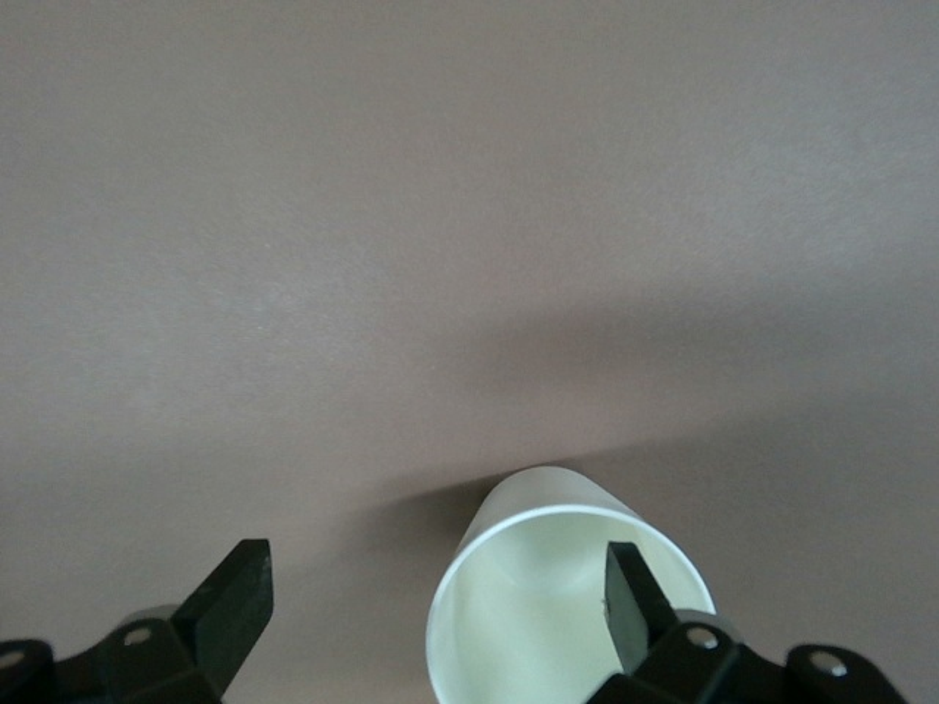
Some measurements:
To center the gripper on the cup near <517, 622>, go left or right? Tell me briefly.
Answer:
Measured against the claw, the cup near <517, 622> lies right.
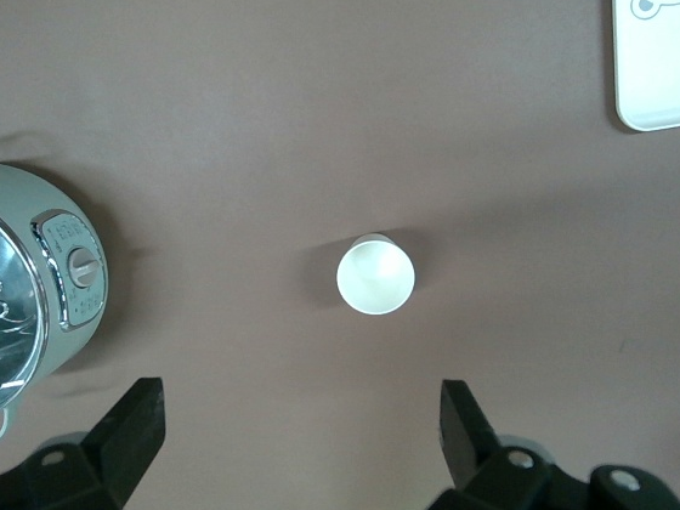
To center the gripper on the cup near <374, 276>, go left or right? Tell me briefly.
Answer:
Measured against the claw, the cup near <374, 276> lies right.
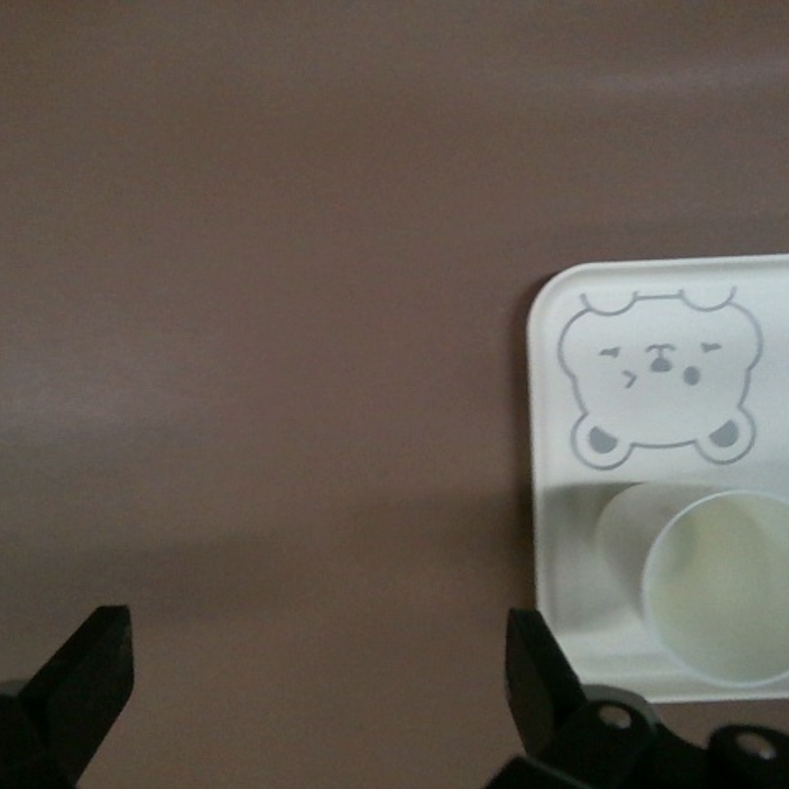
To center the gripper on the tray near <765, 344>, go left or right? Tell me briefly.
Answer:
Measured against the claw, the tray near <765, 344> lies right.
